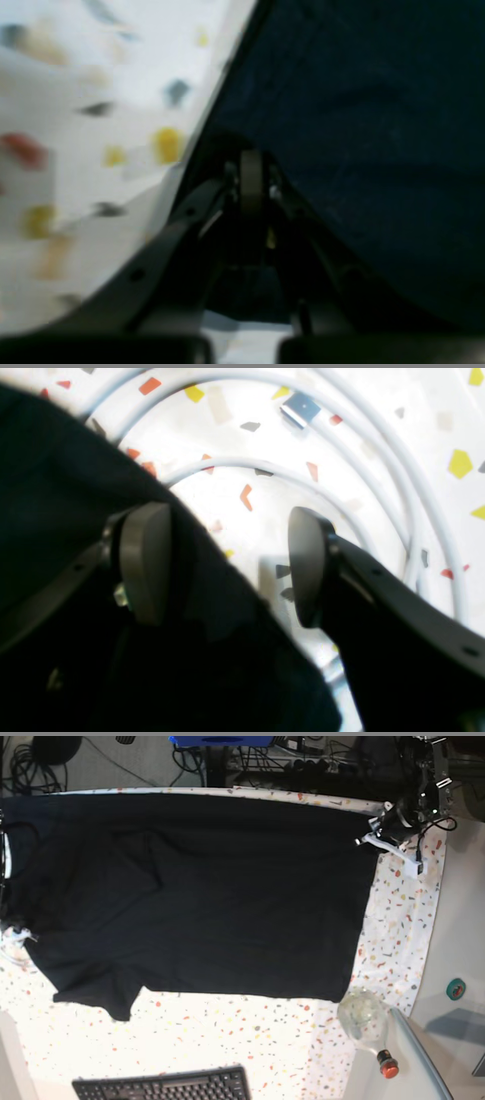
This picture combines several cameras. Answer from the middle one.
Prompt: pixel 478,651 further from lens than the table seen at 458,520
Return JSON.
Response: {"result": false}

Prompt: How far is pixel 405,603 from the table seen at 458,520, in inches? Return JSON.
Response: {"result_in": 3.6}

Prompt: how far apart pixel 81,522 and pixel 478,651
Use inches. Return JSON.
Response: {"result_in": 5.2}

Prompt: If I'm looking through this camera, how far away is pixel 143,590, in inches? Return JSON.
Response: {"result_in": 3.3}

Prompt: Find the distance between pixel 11,581 and the camera. Use inches. Return JSON.
Response: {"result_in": 4.5}

Prompt: Compute the depth of pixel 47,569 in camera coordinates. Use inches. Return JSON.
Response: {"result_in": 4.5}

Prompt: For pixel 347,404 and pixel 405,603, which is farther from the camera? Return JSON.
Response: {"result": "pixel 347,404"}

Prompt: Find the distance between pixel 81,522 and the camera. Use inches. Return JSON.
Response: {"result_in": 4.5}

